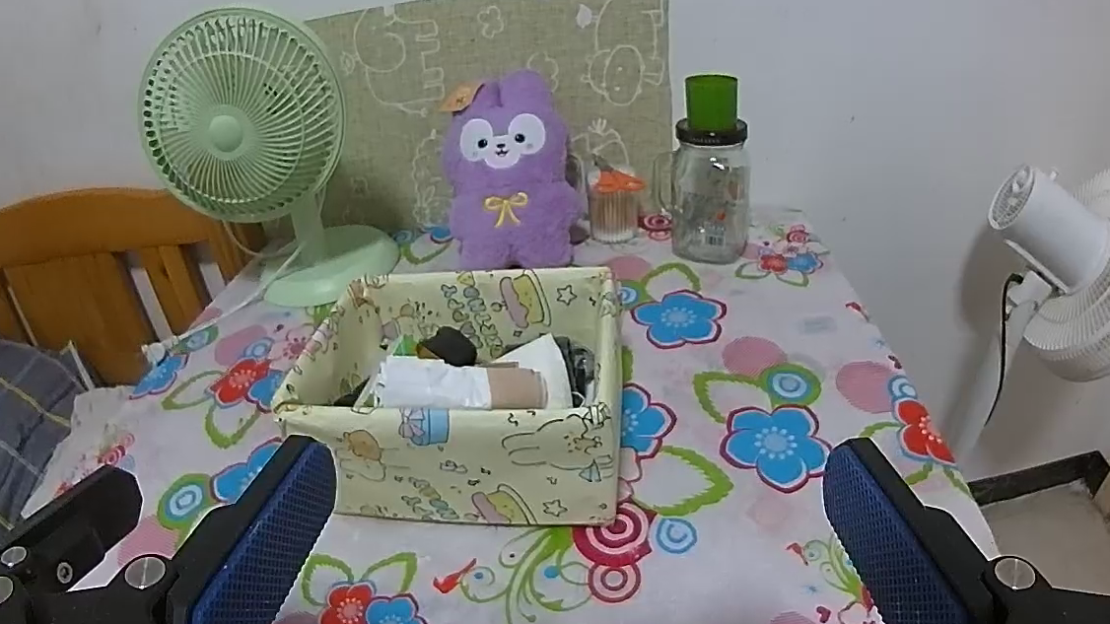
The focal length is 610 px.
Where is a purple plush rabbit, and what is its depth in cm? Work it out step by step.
Position in the image: (514, 203)
Endpoints: (447, 178), (564, 165)
Size in pixels = √((564 - 447)² + (178 - 165)²) = 118 px
Real size ≈ 12.5 cm
Distance = focal length × real size / size in pixels = 610 × 12.5 / 118 = 64.6 cm
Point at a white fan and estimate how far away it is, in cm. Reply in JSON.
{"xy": [1073, 247], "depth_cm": 53.5}
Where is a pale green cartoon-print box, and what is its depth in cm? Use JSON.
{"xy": [415, 465], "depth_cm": 31.6}
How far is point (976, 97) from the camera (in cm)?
64.7
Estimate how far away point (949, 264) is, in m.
0.76
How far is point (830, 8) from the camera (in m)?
0.62
